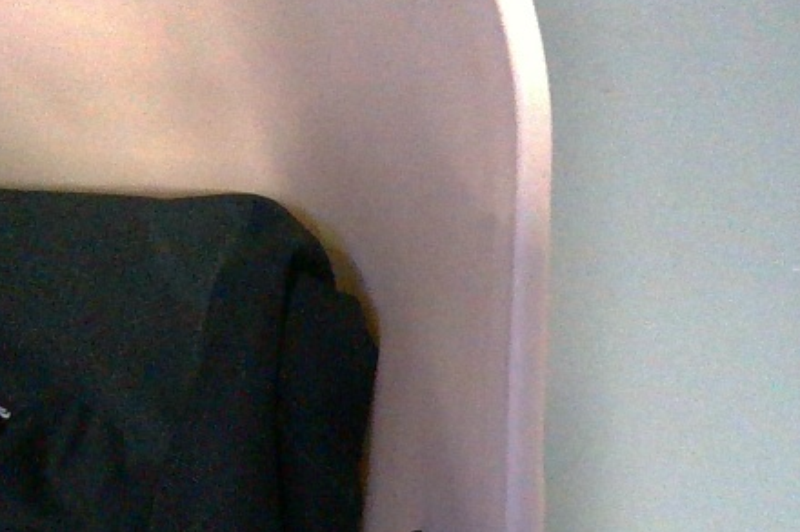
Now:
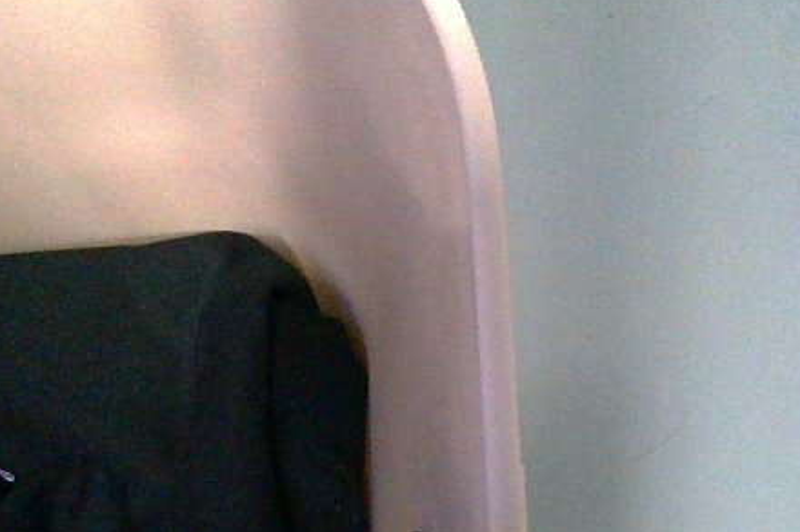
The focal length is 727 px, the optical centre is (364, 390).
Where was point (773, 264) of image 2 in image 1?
[645, 296]
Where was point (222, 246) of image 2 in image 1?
moved
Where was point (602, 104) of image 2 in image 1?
hidden
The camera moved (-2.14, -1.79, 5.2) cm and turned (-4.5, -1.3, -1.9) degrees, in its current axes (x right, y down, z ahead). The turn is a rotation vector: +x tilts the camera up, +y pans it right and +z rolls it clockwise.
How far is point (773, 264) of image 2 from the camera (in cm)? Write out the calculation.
In image 1: (645, 296)
Lens distortion: small
Without the rotation = (645, 296) rotated by (4.5, 1.3, 1.9) degrees = (672, 246)
Shift in x = 672 - 773 = -101 px
Pixels from centre = 672 - 364 = 308 px
Depth = (focal length * move right - pixels from centre * move ahead) / shift = (727 * (-2.14) - 308 * 5.2) / (-101) = (-1555.78 - 1601.6) / (-101) = -3157.38 / (-101) = 31.3 cm
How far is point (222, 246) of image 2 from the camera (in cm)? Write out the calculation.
In image 1: it moved, so can't triangulate
Depth by eye: about 18.9 cm
